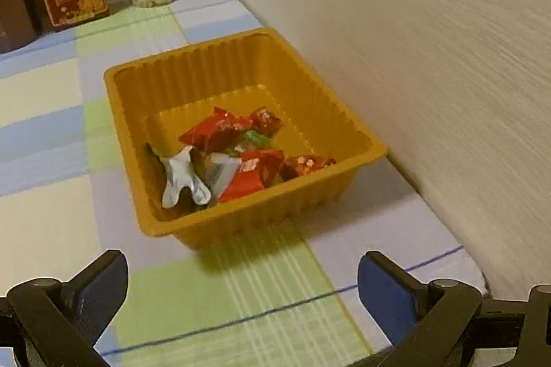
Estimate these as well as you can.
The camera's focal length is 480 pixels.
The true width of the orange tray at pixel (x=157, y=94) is twenty-one centimetres.
